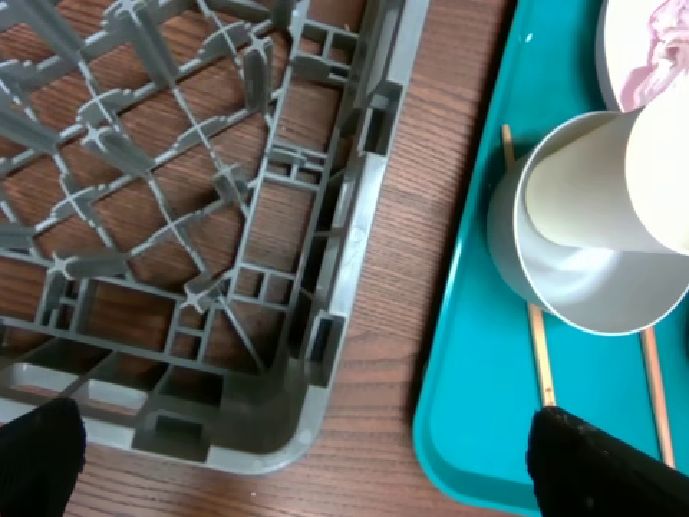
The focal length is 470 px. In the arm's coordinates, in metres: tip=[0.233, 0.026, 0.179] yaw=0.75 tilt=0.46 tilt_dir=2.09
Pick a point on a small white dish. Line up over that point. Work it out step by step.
Small white dish: pixel (612, 292)
Spot straight below the gripper: (272, 314)
Gap right in the image ≈ 0.204 m
Gap up in the image ≈ 0.014 m
Image right, in the arm's axes = (cos(yaw), sin(yaw)) = (cos(0.75), sin(0.75)) = (0.732, 0.682)
Image up, in the arm's axes = (-sin(yaw), cos(yaw)) = (-0.682, 0.732)
Move = gap right × image right + gap up × image up = 0.204 × (0.732, 0.682) + 0.014 × (-0.682, 0.732) = (0.140, 0.149) m
Target = tip + move = (0.233, 0.026) + (0.140, 0.149) = (0.373, 0.175) m
Distance to move = √(0.140² + 0.149²) = 0.204 m
Lined up to begin with (within 0.02 m)? 0.204 ≥ 0.02, so no
